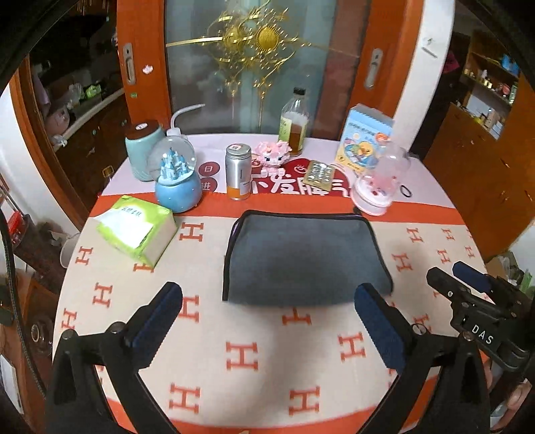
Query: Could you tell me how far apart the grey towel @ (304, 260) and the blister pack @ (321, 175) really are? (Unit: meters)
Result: It's about 0.264 m.
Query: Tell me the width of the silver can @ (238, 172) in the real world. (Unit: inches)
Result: roughly 2.0 in
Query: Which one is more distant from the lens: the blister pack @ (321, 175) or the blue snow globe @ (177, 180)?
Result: The blister pack.
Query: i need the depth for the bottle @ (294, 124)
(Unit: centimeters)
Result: It's 48.1 cm away.
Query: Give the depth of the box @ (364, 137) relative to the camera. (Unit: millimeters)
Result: 470 mm from the camera.
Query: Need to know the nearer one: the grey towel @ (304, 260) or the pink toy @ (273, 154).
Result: The grey towel, I think.
